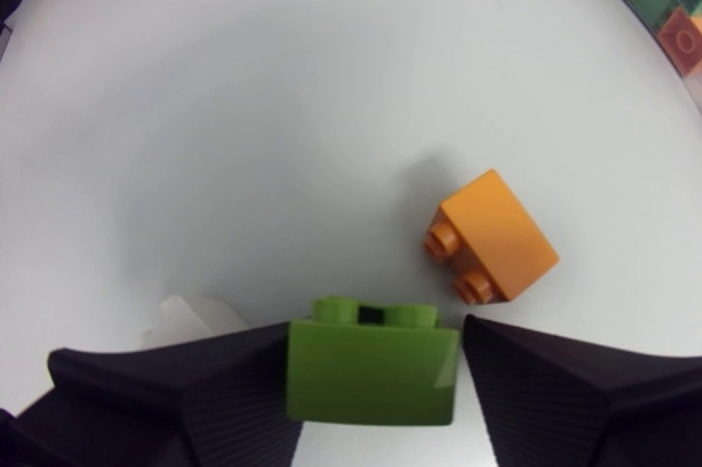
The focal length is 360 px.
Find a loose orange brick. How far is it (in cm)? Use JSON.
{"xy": [493, 243], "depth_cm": 9.1}
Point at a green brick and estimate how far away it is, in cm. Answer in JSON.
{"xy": [374, 375], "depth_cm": 6.9}
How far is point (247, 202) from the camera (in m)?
0.123
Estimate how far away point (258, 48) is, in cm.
14.0
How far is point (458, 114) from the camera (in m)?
0.134
